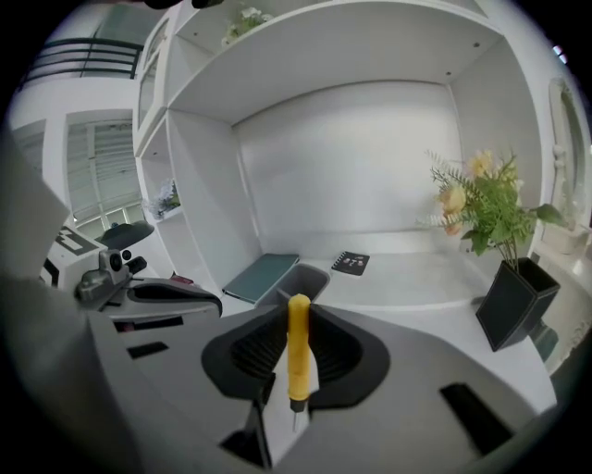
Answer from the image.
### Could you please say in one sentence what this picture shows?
A wide-angle view from a gripper shows a yellow tool with a thin metal tip held in front of a white desk with shelves, notebooks and a vase of flowers.

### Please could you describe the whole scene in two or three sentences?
A grey and black gripper holds a yellow-handled tool with a thin metal tip in front of a white desk with built-in shelving. On the desk are a teal notebook or folder, a small black spiral notebook and a dark vase of flowers and greenery. A black railing and a white-framed opening can be seen in the background on the left.

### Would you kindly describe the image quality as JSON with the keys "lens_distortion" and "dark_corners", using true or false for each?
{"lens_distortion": true, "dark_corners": true}

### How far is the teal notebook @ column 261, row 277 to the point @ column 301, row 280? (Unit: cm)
~15.7 cm

